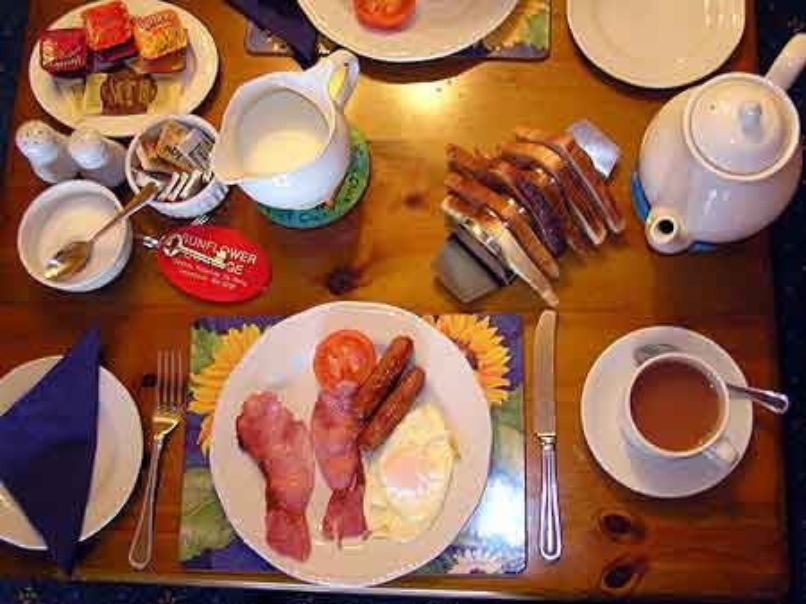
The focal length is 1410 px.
Could you estimate how far the sunflower placemat located at column 502, row 483 is from the camera? Tell me briefly.

Looks like 4.0 feet.

Is the separation between the silver fork and the camera under 6 feet?

yes

Please tell me the depth of the white dinner plate located at column 300, row 396 as seen from the camera. Tell me briefly.

4.2 feet, roughly.

